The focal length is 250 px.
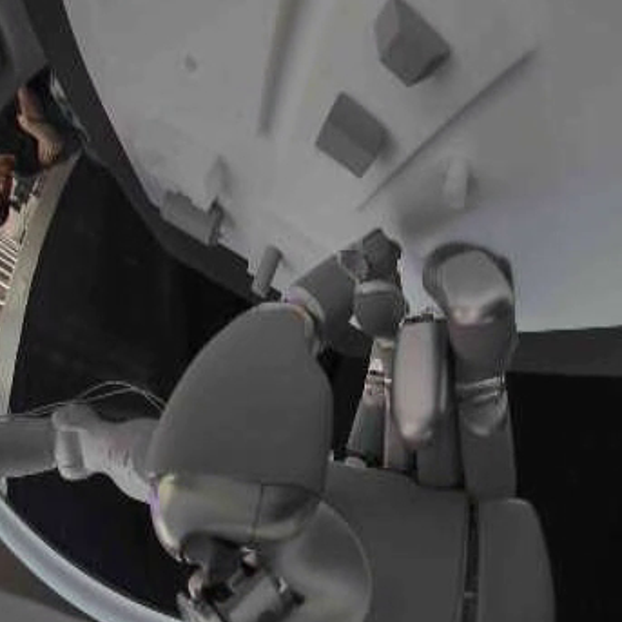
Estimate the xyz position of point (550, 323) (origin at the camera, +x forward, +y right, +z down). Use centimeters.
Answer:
(13.1, 17.8, 0.6)

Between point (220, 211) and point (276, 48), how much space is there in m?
0.166

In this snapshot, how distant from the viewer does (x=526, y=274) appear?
11.1 cm

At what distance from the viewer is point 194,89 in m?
0.104

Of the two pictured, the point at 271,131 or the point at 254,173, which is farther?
the point at 254,173

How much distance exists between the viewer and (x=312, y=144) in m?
0.108

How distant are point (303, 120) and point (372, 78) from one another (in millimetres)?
37

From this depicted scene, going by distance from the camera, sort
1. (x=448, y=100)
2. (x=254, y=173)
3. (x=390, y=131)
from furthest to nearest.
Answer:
(x=254, y=173)
(x=390, y=131)
(x=448, y=100)

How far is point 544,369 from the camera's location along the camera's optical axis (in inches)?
7.17

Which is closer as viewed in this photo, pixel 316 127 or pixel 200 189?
pixel 316 127

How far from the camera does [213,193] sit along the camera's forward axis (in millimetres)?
178

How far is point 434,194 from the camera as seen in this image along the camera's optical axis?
0.105 meters

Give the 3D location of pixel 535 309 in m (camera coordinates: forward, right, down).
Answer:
(0.129, 0.156, -0.003)

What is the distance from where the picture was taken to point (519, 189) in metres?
0.076

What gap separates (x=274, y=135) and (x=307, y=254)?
9.9 centimetres

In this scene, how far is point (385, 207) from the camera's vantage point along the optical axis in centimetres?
12.9

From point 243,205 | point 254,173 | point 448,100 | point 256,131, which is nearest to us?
point 448,100

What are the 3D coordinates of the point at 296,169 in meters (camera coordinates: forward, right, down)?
(0.132, -0.009, -0.064)

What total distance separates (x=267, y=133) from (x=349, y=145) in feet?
0.210

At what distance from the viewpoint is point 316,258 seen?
21.1 cm

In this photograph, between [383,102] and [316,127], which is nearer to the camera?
[383,102]

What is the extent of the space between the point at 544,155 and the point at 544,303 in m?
0.103

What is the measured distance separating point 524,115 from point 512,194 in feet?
0.110
